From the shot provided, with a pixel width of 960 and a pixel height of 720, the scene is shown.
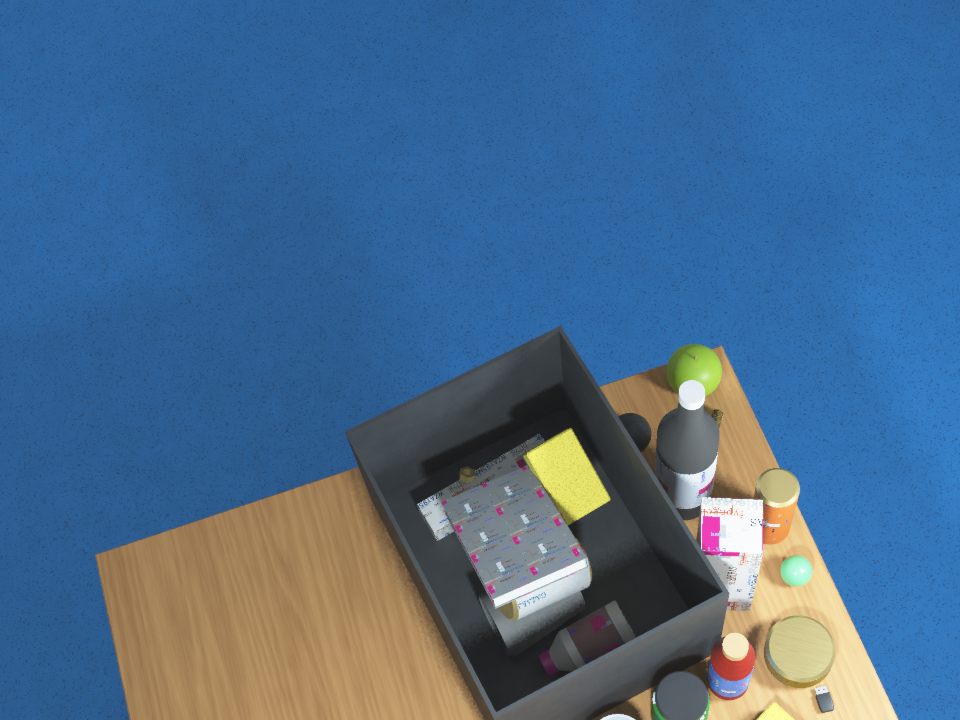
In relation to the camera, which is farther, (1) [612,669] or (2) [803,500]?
(2) [803,500]

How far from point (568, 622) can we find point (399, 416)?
0.347 meters

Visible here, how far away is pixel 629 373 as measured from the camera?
9.983 ft

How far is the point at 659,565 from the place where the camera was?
1916 mm

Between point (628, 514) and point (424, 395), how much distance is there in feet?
1.109

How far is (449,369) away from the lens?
308.4 cm

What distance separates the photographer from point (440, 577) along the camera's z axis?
76.17 inches

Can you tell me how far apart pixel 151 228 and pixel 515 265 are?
2.726 feet

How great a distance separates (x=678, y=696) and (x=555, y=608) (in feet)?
0.633

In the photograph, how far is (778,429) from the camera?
295.5 centimetres

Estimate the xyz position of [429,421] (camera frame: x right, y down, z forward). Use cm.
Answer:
(-6.4, 7.8, 187.7)

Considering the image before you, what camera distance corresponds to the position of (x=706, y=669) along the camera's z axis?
6.069 ft

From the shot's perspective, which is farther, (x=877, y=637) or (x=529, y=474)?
(x=877, y=637)

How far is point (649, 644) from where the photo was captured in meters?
1.679

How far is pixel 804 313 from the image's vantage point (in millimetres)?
3074

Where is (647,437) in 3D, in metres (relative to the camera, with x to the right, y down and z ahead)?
(0.223, 0.103, 1.962)

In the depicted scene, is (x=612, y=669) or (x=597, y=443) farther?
(x=597, y=443)
